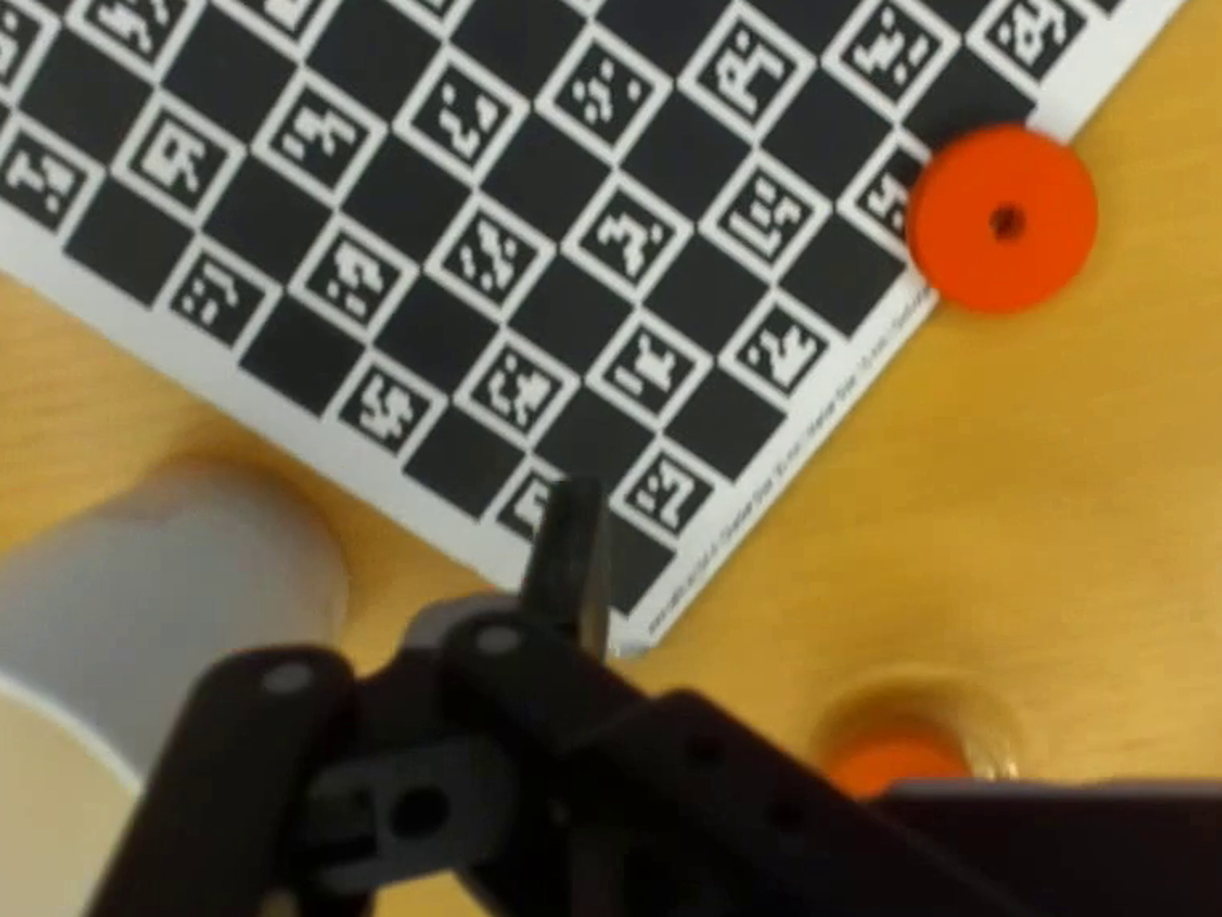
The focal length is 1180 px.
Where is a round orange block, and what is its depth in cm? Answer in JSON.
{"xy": [1004, 213], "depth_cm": 23.4}
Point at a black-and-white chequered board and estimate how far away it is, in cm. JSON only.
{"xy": [433, 81], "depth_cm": 22.9}
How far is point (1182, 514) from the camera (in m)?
0.264
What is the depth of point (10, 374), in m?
0.264
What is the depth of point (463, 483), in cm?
25.5
